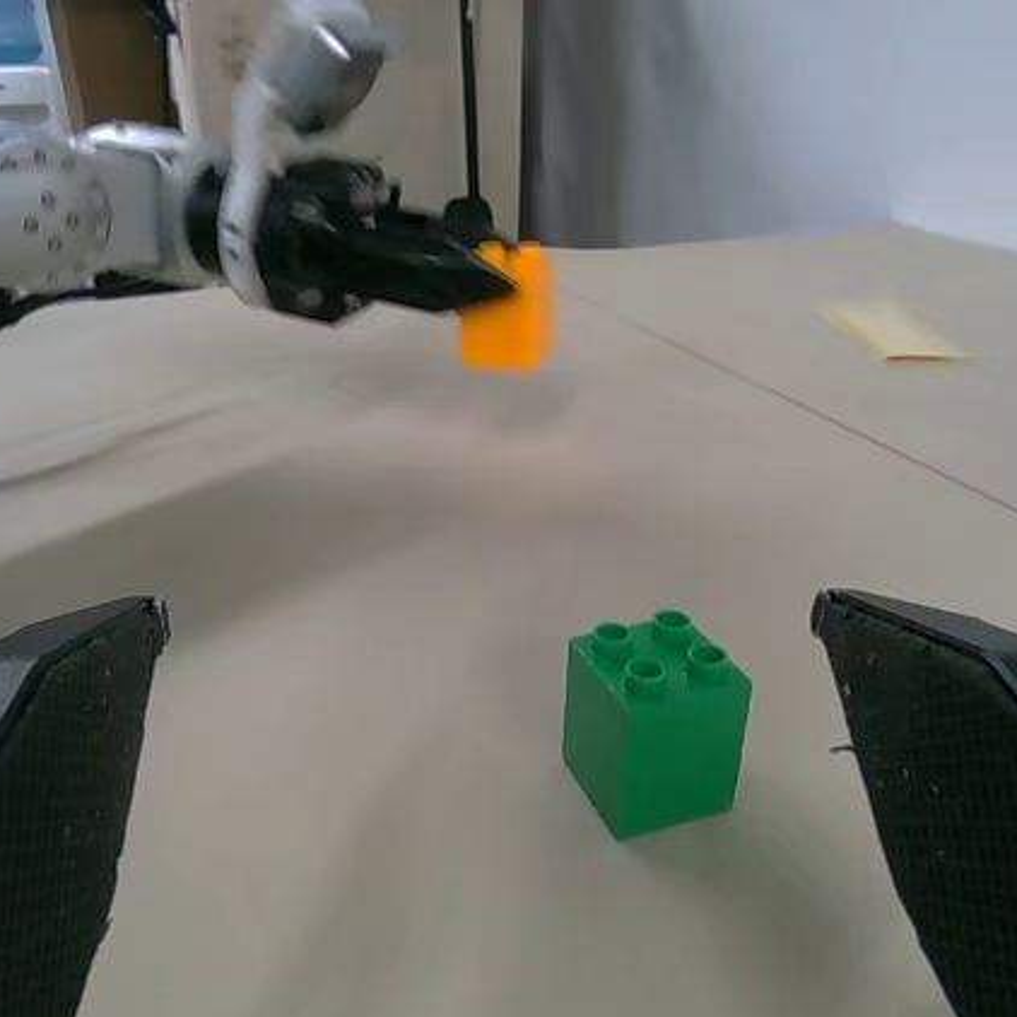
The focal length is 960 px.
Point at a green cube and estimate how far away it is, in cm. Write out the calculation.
Pixel: (659, 700)
Opposite edges: (657, 615), (657, 827)
Size in the image = 827 - 615 = 212 px
Actual size ≈ 4.9 cm
Distance = focal length · actual size / size in the image = 960 · 4.9 / 212 = 22.2 cm
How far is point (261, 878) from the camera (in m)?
0.210
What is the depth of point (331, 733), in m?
0.253
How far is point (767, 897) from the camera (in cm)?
20.3
